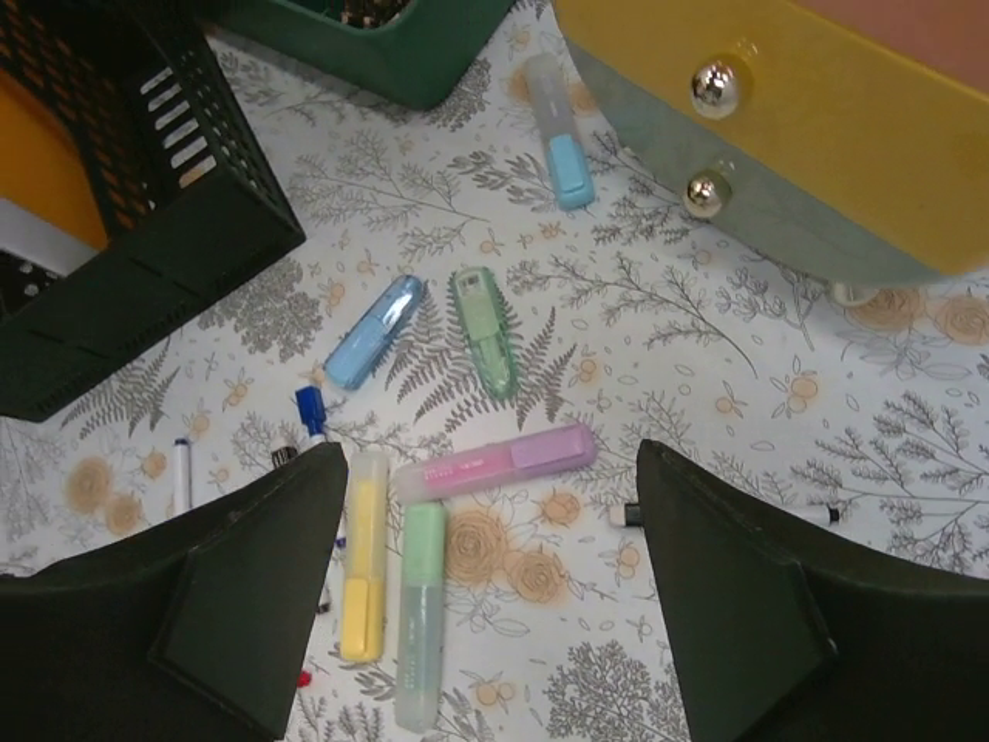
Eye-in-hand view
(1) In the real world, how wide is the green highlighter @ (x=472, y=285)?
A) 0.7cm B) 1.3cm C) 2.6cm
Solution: C) 2.6cm
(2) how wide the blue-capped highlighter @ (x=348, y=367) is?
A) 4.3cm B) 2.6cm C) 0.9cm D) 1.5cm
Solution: B) 2.6cm
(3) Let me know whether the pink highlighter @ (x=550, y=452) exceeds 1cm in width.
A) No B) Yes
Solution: B) Yes
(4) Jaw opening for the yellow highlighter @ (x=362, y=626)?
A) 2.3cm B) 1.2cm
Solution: A) 2.3cm
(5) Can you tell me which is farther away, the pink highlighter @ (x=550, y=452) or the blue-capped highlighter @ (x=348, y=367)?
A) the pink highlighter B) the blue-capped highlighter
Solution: B) the blue-capped highlighter
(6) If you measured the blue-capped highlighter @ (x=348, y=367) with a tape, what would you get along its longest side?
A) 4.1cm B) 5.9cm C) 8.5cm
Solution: C) 8.5cm
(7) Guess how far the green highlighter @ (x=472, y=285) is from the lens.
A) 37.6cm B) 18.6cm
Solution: A) 37.6cm
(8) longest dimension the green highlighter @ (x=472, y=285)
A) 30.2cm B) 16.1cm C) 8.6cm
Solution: C) 8.6cm
